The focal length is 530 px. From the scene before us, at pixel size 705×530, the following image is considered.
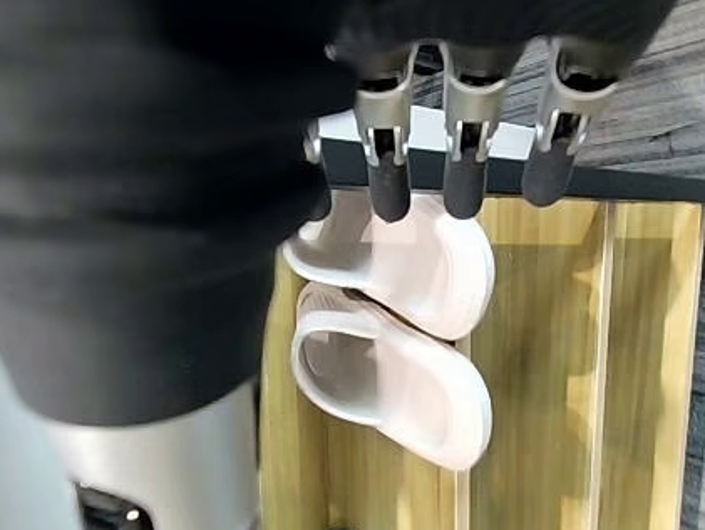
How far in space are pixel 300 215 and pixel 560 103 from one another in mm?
95

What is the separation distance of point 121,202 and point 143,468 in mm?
32

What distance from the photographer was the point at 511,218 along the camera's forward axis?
1.678 feet

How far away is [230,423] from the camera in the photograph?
0.065 m

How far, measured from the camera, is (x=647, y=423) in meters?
0.578

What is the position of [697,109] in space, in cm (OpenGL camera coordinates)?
(40.7, 18.1, -62.7)

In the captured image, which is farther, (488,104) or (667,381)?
(667,381)

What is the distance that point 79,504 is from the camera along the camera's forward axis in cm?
6.3

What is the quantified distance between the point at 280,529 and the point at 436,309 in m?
0.315

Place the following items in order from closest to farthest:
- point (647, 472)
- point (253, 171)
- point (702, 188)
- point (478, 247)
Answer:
1. point (253, 171)
2. point (478, 247)
3. point (702, 188)
4. point (647, 472)

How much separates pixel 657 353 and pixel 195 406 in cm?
63.2

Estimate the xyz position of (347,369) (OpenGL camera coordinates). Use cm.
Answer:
(-0.4, -8.4, -41.3)

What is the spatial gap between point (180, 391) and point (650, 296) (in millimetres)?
624

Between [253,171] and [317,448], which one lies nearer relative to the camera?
[253,171]

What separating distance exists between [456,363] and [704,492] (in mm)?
517

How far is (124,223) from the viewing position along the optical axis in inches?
1.92

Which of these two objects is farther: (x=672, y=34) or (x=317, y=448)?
(x=672, y=34)

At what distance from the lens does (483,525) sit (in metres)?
0.537

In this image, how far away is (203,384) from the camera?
60 millimetres

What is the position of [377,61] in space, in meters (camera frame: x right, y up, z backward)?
(0.005, 0.040, -0.109)

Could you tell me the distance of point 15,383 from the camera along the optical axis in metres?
0.060

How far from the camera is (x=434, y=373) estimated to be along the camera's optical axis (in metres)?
0.333

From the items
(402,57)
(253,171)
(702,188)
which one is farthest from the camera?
(702,188)
